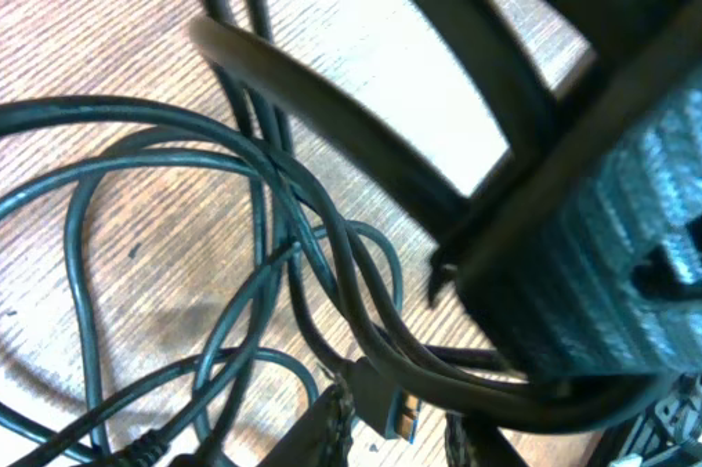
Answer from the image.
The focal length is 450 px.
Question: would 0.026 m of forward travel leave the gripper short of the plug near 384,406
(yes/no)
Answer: No

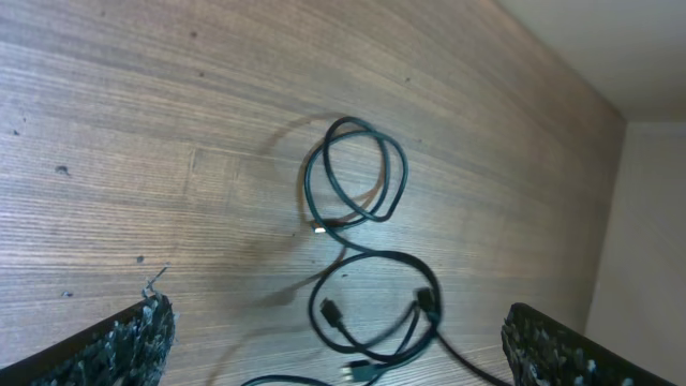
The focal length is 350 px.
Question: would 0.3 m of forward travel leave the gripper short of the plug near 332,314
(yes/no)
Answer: No

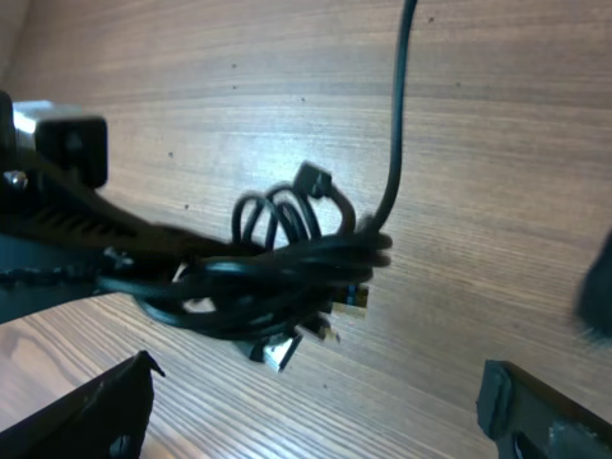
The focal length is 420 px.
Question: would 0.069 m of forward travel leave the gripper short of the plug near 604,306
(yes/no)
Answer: Yes

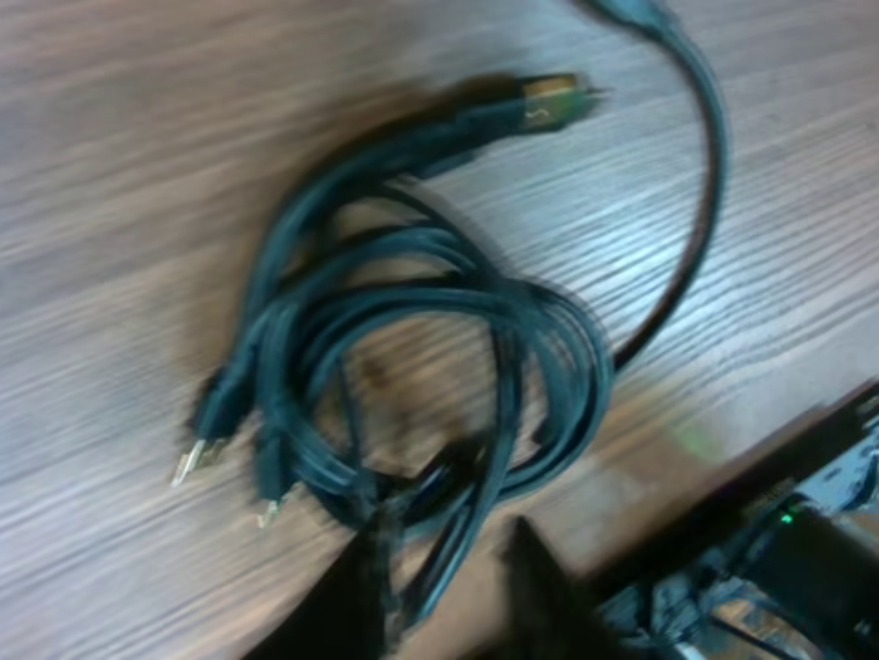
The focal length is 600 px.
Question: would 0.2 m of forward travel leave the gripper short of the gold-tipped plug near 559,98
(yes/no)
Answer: No

